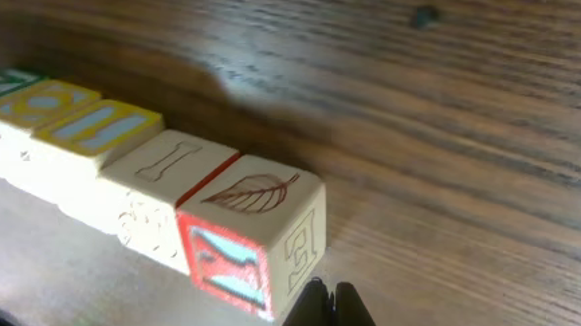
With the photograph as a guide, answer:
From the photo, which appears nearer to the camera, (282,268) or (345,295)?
(345,295)

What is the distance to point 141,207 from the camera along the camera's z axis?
0.126m

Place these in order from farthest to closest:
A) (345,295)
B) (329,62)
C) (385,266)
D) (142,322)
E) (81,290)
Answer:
(81,290)
(142,322)
(385,266)
(329,62)
(345,295)

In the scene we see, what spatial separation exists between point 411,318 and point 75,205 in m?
0.114

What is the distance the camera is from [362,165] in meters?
0.115

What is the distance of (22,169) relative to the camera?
0.515 ft

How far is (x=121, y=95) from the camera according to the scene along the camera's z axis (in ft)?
0.517

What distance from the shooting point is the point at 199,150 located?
138 millimetres

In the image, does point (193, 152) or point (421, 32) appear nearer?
point (421, 32)

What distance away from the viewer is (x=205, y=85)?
13.2 cm

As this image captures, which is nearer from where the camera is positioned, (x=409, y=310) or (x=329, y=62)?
(x=329, y=62)

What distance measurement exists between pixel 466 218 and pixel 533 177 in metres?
0.020

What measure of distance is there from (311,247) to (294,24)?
0.063 metres

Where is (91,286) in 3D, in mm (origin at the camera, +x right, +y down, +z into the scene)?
(-119, 74, 277)

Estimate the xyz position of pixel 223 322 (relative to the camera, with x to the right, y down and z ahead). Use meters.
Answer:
(-0.030, 0.074, 0.208)

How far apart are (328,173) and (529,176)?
0.052 m

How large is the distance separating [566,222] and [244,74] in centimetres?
8.8

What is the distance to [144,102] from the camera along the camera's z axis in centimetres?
15.3

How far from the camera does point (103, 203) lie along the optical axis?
0.137 metres

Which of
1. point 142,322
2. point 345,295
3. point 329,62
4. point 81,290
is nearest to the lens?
point 345,295

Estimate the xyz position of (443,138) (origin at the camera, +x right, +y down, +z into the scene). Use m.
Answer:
(0.035, -0.006, 0.098)

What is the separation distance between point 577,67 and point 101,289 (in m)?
0.272

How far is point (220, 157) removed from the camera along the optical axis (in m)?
0.135
